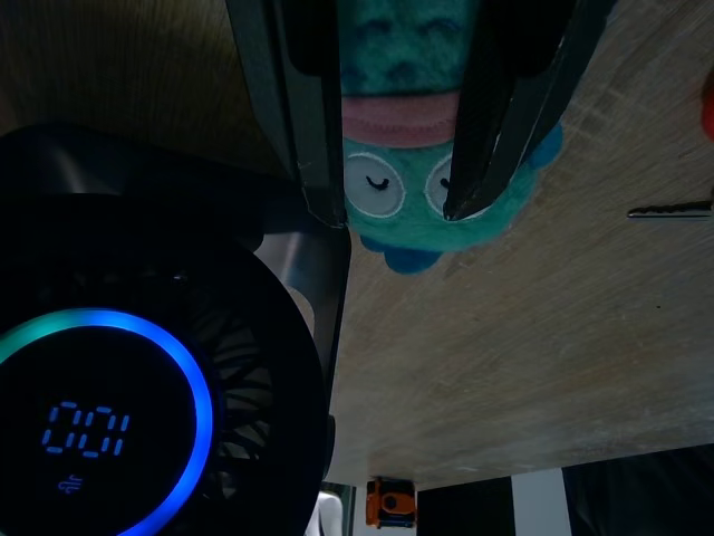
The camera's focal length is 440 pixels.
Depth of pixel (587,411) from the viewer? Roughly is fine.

41 cm.

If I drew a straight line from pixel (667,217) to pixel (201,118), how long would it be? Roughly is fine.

19 cm.

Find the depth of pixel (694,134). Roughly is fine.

15 cm.

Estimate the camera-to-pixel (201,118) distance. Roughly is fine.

17 cm.

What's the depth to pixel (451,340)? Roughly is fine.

30 cm.

